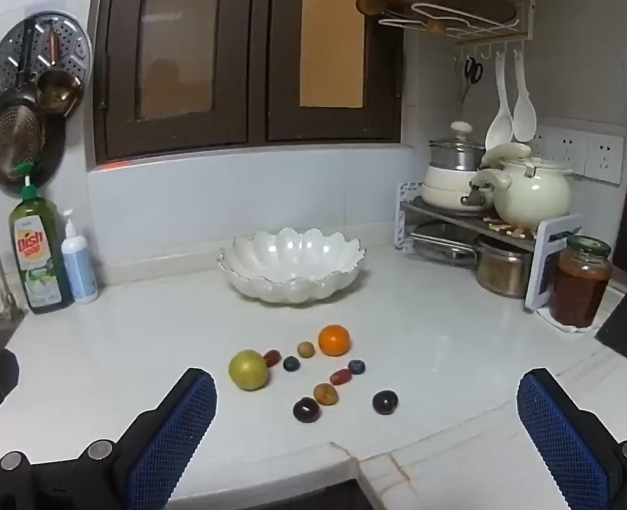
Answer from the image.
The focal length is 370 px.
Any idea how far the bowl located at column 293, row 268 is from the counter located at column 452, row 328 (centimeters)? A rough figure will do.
37 centimeters.

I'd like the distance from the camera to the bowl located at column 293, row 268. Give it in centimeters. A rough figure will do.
79 centimeters.

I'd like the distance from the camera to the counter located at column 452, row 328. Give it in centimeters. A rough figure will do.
55 centimeters.

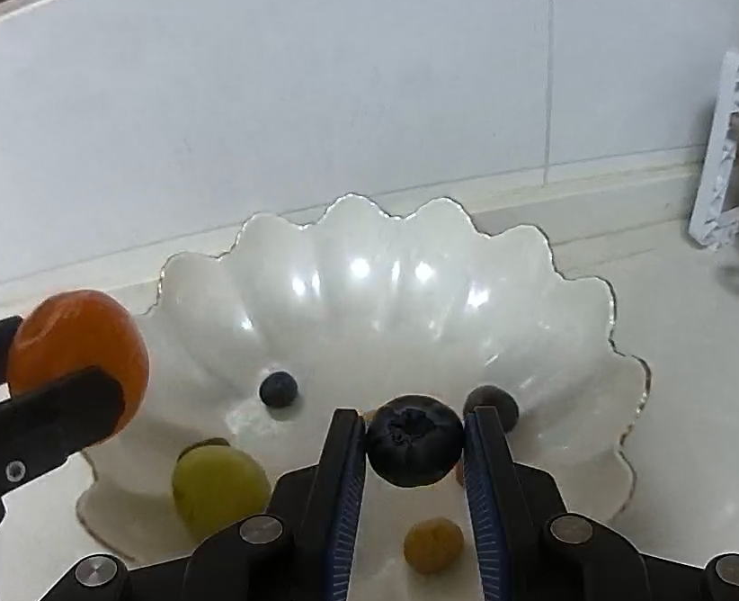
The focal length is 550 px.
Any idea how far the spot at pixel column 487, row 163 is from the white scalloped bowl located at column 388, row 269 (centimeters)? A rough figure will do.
11 centimeters.

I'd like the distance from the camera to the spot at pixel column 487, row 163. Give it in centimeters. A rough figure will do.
38 centimeters.

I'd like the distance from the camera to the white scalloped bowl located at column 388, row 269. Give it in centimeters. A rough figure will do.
36 centimeters.

